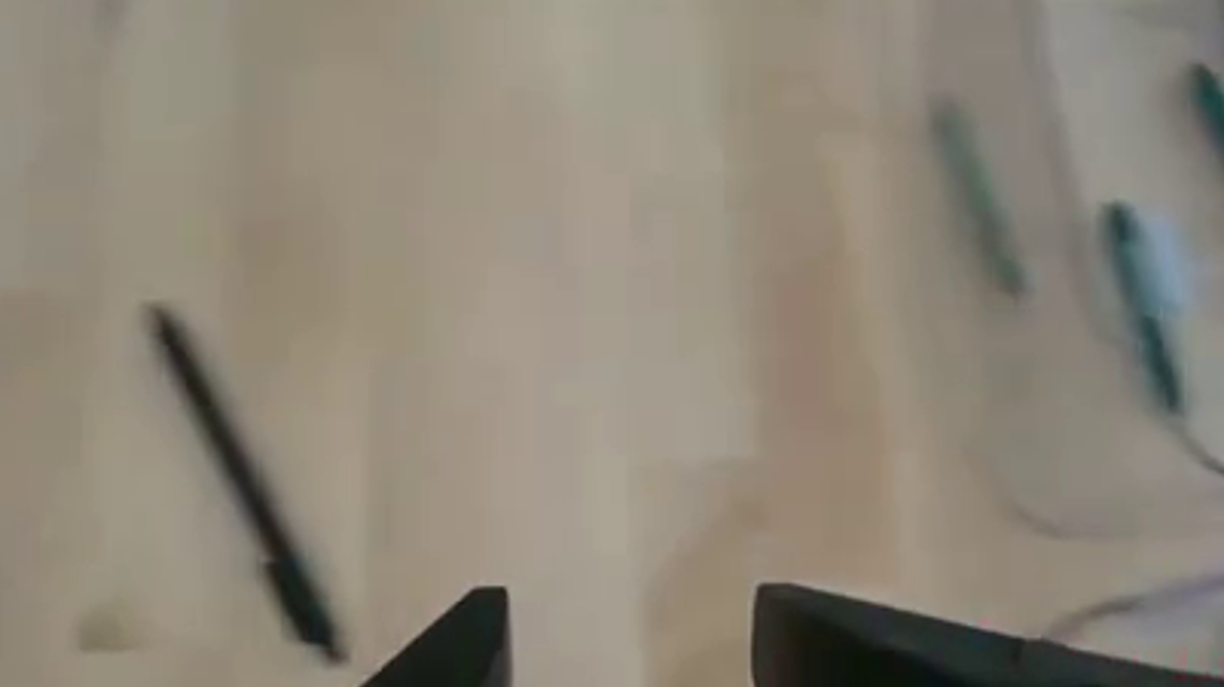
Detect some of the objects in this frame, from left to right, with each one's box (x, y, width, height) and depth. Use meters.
- black pen: [147, 305, 198, 358]; 0.337 m
- green pen: [934, 101, 92, 195]; 0.405 m
- green pen: [1102, 202, 85, 216]; 0.398 m

